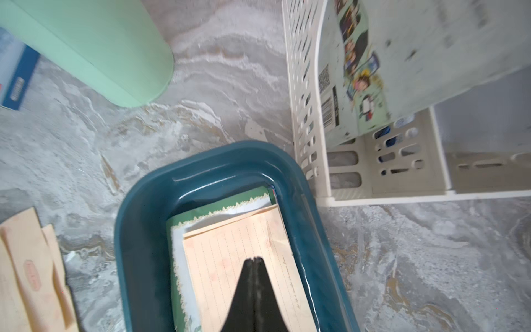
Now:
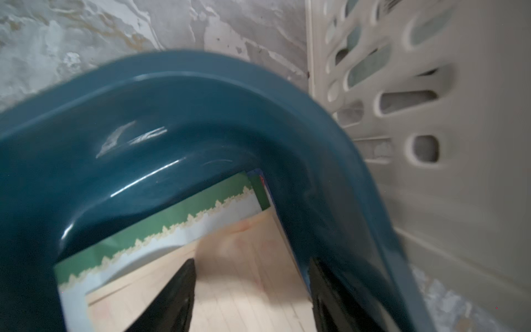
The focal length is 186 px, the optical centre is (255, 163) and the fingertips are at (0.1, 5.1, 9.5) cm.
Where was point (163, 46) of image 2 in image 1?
[226, 131]
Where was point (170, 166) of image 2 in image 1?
[227, 179]
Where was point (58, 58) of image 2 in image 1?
[178, 136]
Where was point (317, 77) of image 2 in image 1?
[297, 145]
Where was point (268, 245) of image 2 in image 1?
[274, 222]
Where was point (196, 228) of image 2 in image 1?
[239, 209]
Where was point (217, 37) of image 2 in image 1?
[251, 127]
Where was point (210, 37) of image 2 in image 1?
[247, 127]
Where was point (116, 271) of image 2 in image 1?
[199, 224]
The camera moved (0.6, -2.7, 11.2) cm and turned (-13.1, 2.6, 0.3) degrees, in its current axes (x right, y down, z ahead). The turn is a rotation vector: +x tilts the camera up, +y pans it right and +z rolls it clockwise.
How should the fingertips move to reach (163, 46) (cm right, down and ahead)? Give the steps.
Match in image 1: (226, 131)
Lens distortion: small
Without the rotation = (226, 131) rotated by (13.1, -2.6, -0.3) degrees = (215, 84)
Shift in x = 215 - 163 = 52 px
Pixels from centre = 215 - 255 = -40 px
Depth = (focal length * move right - pixels from centre * move ahead) / shift = (186 * 0.6 - (-40) * 11.2) / 52 = (111.6 - (-448)) / 52 = 559.6 / 52 = 10.8 cm
Right of the camera ≈ -5.3 cm
Down from the camera ≈ -6.3 cm
From the fingertips = (right, down, depth) - fingertips = (-5.3, -6.3, 10.8) - (0.1, 5.1, 9.5) = (-5.4, -11.4, 1.3) cm
Would the fingertips close on that exact spot? no
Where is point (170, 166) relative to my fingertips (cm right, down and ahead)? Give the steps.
Match in image 1: (227, 179)
Lens distortion: small
Without the rotation = (227, 179) rotated by (13.1, -2.6, -0.3) degrees = (218, 136)
Shift in x = 218 - 170 = 48 px
Pixels from centre = 218 - 255 = -37 px
Depth = (focal length * move right - pixels from centre * move ahead) / shift = (186 * 0.6 - (-37) * 11.2) / 48 = (111.6 - (-414.4)) / 48 = 526 / 48 = 11.0 cm
Right of the camera = (x - centre x) * depth / focal length = (170 - 255) * 11.0 / 186 = -5.0 cm
Down from the camera = (y - centre y) * depth / focal length = (166 - 163) * 11.0 / 186 = 0.2 cm
From the fingertips = (right, down, depth) - fingertips = (-5.0, 0.2, 11.0) - (0.1, 5.1, 9.5) = (-5.1, -4.9, 1.5) cm
Would the fingertips close on that exact spot? no
